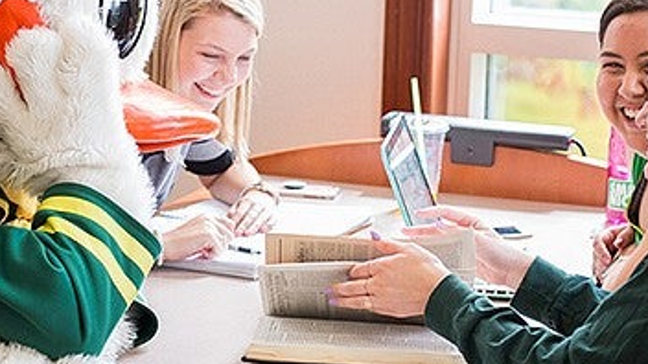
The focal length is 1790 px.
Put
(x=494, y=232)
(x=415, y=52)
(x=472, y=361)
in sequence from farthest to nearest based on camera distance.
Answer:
(x=415, y=52) > (x=494, y=232) > (x=472, y=361)

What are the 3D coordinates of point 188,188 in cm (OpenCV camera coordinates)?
(-31, 1, 412)

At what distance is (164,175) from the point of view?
3002 mm

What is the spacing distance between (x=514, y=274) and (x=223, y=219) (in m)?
0.62

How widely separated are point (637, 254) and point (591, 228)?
2.12ft

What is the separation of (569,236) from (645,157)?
0.79 feet

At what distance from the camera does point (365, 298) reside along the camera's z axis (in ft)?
6.79

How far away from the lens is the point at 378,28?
3881 mm

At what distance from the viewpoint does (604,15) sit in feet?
8.90

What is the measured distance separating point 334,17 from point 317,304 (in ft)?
6.06

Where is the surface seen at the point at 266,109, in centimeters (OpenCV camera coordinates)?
(-13, -16, 400)

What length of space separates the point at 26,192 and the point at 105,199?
9 cm

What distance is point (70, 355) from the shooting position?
1900mm

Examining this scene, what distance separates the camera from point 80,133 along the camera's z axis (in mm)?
1980

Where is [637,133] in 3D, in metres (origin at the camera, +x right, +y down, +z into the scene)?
(0.47, -0.07, 2.69)

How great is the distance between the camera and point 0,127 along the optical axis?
6.51 feet

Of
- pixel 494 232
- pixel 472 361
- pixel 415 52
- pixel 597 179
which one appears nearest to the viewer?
pixel 472 361

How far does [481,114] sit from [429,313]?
2.01 metres

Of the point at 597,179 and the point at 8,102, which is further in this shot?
the point at 597,179

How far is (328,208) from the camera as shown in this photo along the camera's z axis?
3.04 meters

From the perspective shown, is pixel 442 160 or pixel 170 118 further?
pixel 442 160

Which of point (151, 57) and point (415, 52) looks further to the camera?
point (415, 52)

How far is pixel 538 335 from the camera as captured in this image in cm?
189
